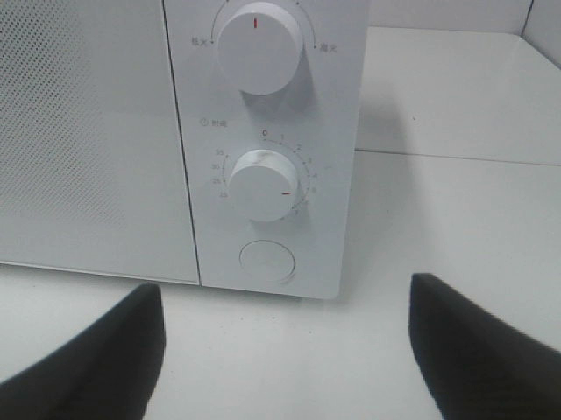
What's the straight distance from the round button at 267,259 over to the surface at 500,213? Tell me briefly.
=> I get 247 millimetres.
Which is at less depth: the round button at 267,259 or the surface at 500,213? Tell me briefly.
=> The round button at 267,259 is the nearer one.
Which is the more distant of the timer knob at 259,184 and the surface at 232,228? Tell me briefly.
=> That would be the surface at 232,228.
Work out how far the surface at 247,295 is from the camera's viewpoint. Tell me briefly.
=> Approximately 313 millimetres.
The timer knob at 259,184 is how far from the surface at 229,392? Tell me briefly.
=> About 122 millimetres.
